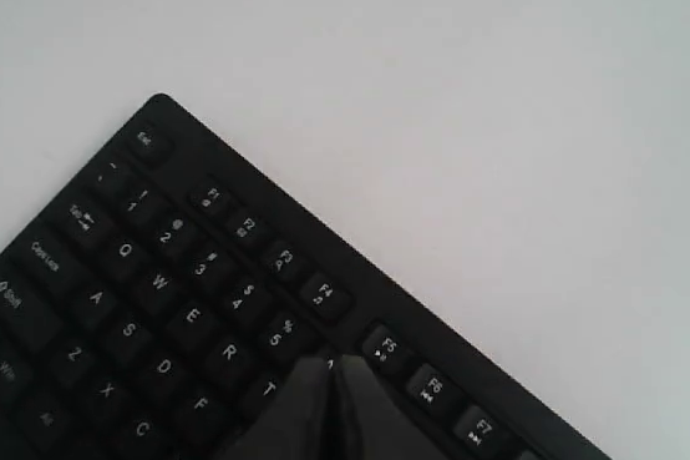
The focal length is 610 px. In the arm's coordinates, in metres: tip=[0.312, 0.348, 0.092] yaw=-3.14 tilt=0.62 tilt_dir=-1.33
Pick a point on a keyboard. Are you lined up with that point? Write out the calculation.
Keyboard: at (121, 343)
Spot straight below the gripper: (365, 427)
Error right in the image ~ -0.085 m
Error up in the image ~ 0.027 m
Image right, in the arm's axes = (cos(yaw), sin(yaw)) = (cos(-3.14), sin(-3.14)) = (-1.000, -0.002)
Image up, in the arm's axes = (-sin(yaw), cos(yaw)) = (0.002, -1.000)
Move = error right * image right + error up * image up = -0.085 * (-1.000, -0.002) + 0.027 * (0.002, -1.000) = (0.085, -0.027) m
New position = tip + move = (0.312, 0.348) + (0.085, -0.027) = (0.397, 0.321) m
Distance to move = sqrt(0.085**2 + (-0.027)**2) = 0.089 m
Lined up (within 0.02 m)? 0.089 >= 0.02, so no
